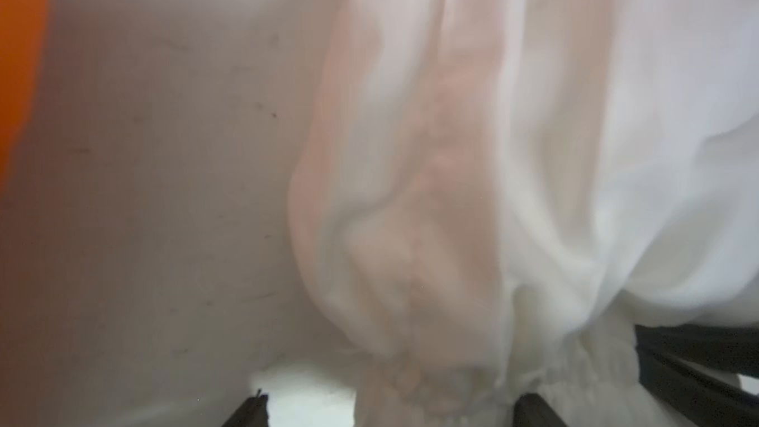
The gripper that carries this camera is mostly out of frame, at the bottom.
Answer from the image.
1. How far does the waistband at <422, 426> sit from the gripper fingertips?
Around 0.9 centimetres to the waistband at <422, 426>.
